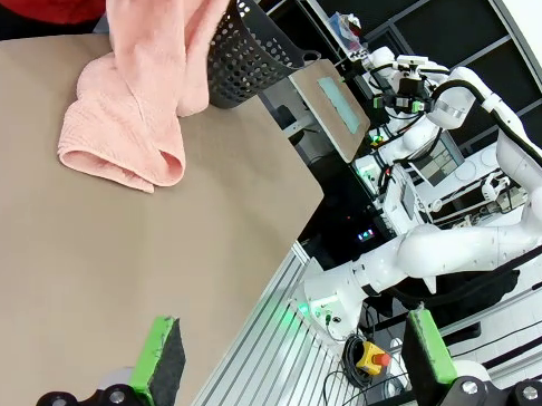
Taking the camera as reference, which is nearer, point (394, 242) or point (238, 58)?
point (238, 58)

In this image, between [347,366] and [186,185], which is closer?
[186,185]

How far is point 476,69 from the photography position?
162.56 inches

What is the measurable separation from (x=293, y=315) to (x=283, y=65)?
0.614m

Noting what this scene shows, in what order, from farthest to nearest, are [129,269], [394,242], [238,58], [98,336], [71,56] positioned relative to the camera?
[394,242]
[238,58]
[71,56]
[129,269]
[98,336]

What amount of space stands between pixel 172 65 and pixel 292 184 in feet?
1.596

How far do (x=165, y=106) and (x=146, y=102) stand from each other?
35 millimetres

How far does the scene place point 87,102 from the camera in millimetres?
596

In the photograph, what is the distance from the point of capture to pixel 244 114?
1.029 meters

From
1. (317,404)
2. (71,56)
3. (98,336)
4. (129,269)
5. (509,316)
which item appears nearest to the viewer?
(98,336)

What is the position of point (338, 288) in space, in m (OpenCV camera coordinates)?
(0.176, 0.223, 1.033)

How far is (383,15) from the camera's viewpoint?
165.84 inches

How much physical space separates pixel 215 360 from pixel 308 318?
52.7 centimetres

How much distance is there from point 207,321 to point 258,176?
41.9 centimetres

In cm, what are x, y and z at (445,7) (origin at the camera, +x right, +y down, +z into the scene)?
(196.7, -226.7, 396.8)

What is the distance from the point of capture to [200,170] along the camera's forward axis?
76.0 centimetres

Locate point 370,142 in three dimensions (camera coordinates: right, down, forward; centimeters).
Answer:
(64.3, -39.6, 254.4)

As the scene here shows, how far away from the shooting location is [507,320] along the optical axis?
2.940 meters

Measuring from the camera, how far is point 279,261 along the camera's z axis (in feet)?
2.690

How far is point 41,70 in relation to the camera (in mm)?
540

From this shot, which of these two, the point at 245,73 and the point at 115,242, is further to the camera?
the point at 245,73

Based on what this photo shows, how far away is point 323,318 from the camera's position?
1042mm

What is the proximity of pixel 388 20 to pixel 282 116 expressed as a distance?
8.413 ft
